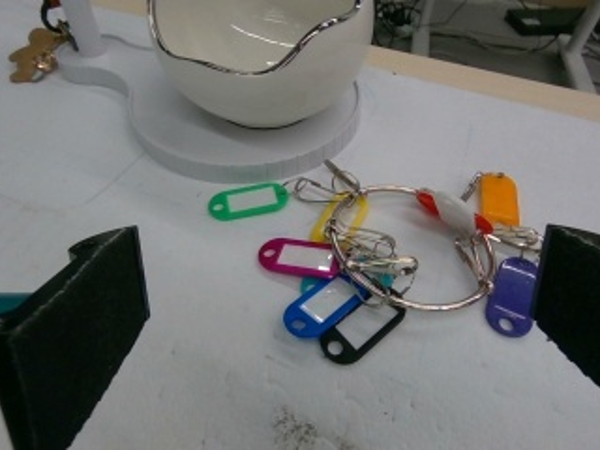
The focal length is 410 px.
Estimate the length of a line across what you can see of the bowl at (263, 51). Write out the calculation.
True size ≈ 11.4 cm
Edge pixels: (162, 63), (360, 63)
Size in pixels = 360 − 162 = 198 px
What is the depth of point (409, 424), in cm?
16.7
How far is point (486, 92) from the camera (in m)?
0.35
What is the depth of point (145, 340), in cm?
18.8
